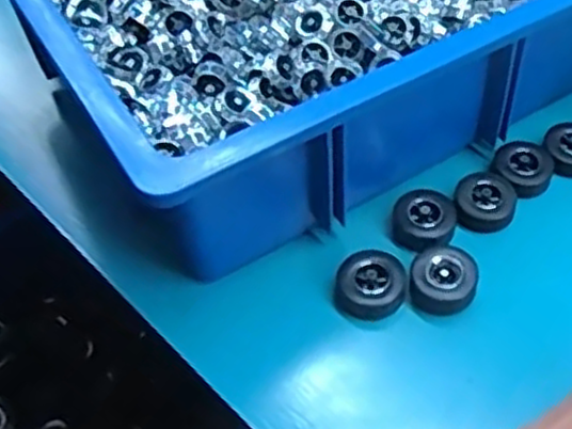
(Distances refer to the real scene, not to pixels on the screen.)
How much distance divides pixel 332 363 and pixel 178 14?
26.1 cm

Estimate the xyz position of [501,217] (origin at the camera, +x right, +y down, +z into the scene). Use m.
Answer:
(0.131, 0.002, 0.480)

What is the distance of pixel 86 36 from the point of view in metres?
0.558

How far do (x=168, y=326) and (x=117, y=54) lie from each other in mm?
185

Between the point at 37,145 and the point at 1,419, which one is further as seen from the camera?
the point at 1,419

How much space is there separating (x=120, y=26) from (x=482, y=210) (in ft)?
0.931

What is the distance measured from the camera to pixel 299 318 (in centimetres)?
52.8

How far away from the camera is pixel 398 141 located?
1.591 feet

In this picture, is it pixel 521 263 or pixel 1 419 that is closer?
pixel 521 263

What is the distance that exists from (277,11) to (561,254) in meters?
0.275

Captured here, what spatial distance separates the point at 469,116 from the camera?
497 mm

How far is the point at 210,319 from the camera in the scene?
524 mm

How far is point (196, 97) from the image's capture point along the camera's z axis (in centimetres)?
52.1

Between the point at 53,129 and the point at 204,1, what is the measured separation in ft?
0.451

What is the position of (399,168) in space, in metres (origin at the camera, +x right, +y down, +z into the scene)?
(0.073, -0.030, 0.509)

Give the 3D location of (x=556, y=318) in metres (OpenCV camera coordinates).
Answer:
(0.199, 0.077, 0.580)

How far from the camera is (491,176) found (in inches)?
19.21

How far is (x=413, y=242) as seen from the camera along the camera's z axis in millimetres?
483

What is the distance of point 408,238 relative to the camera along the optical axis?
1.583 feet

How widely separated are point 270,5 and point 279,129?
0.661 feet
